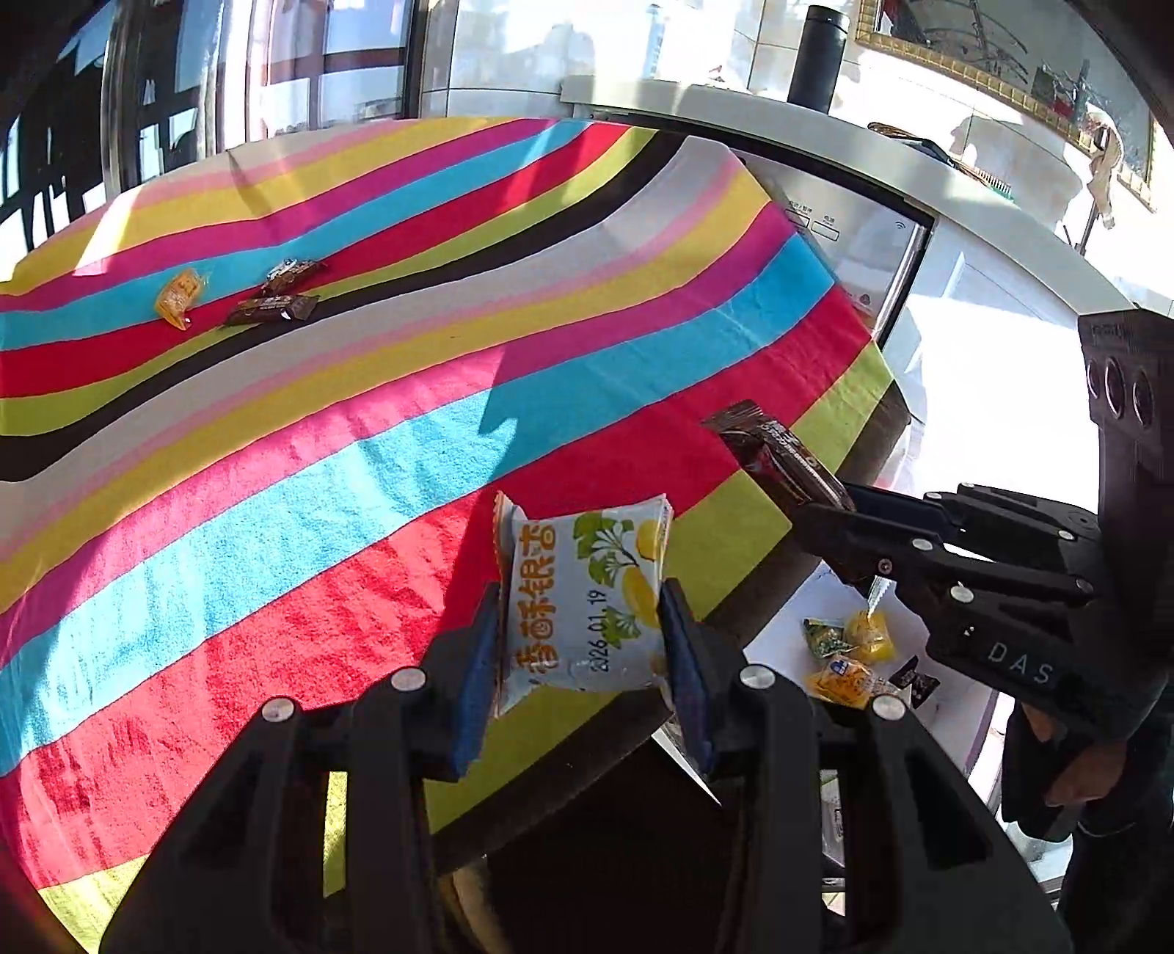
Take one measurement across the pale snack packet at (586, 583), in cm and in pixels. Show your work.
Real span ≈ 4.4 cm
Opposite edges: (581, 692), (590, 511)
Apparent span = √((590 - 581)² + (692 - 511)²) = 181 px
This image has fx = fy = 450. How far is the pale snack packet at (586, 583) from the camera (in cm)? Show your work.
Depth = focal length · real span / apparent span = 450 · 4.4 / 181 = 10.9 cm
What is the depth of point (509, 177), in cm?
46.7
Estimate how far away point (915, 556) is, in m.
0.104
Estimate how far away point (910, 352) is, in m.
0.423
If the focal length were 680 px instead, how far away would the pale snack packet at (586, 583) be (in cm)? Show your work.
Depth = focal length · real span / apparent span = 680 · 4.4 / 181 = 16.5 cm
